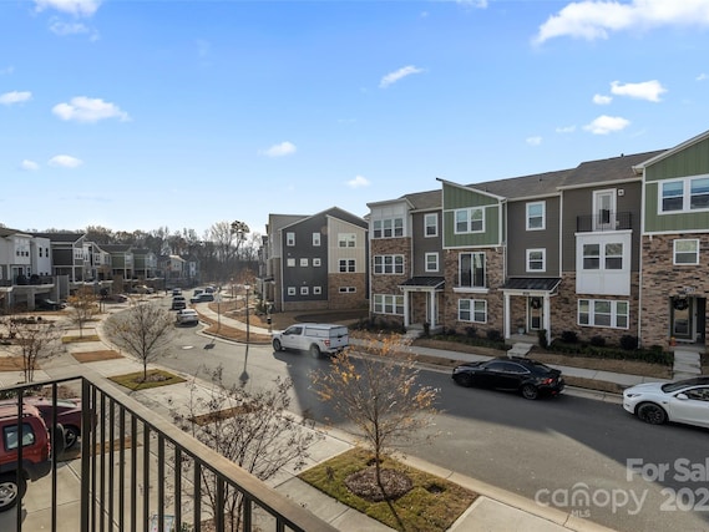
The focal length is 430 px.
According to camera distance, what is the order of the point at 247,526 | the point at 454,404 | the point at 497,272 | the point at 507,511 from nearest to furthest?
1. the point at 247,526
2. the point at 507,511
3. the point at 454,404
4. the point at 497,272

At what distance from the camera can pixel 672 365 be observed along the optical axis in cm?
1755

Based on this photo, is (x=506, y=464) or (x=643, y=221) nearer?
(x=506, y=464)

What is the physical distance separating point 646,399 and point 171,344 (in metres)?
24.4

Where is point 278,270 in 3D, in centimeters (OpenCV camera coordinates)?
(-751, 50, 4228)

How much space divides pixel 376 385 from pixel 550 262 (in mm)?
17630

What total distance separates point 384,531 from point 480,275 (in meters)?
20.0

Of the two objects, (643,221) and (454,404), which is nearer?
(454,404)

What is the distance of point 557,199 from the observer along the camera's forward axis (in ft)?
75.7

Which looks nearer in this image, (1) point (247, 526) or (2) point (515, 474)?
(1) point (247, 526)

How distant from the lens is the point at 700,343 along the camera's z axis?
762 inches

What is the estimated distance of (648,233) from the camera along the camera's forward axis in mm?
19533

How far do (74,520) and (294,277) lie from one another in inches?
1371

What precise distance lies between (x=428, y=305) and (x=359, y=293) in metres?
15.6

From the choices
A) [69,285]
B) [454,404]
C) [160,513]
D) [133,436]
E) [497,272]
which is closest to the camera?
[160,513]

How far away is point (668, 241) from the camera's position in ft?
62.7

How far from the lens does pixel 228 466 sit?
180 cm

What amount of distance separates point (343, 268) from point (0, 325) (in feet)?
92.0

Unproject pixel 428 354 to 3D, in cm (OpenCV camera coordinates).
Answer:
(377, 454, 2189)

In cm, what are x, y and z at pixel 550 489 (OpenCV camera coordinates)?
(394, 449, 857)

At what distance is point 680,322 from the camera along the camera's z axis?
2030 centimetres

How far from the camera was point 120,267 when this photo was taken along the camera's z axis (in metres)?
71.4

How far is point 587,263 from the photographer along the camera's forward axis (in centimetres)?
2162
